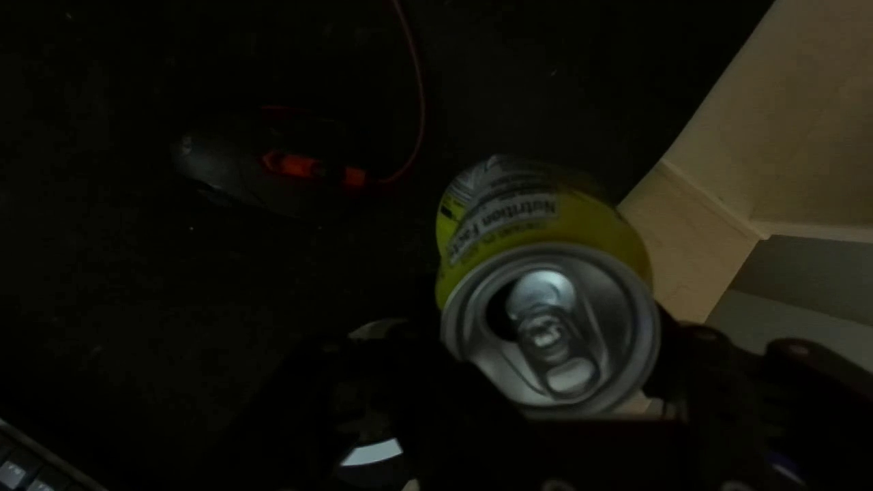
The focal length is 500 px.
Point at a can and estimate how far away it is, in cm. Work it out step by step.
Pixel: (606, 292)
Opposite edges: (435, 286), (651, 286)
Size in pixels = 651 - 435 = 216 px
True size ≈ 5.5 cm
Depth = focal length × true size / size in pixels = 500 × 5.5 / 216 = 12.7 cm
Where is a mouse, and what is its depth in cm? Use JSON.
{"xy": [272, 166], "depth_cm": 28.5}
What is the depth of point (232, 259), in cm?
31.9
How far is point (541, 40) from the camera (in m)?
0.32
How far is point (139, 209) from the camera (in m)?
0.31
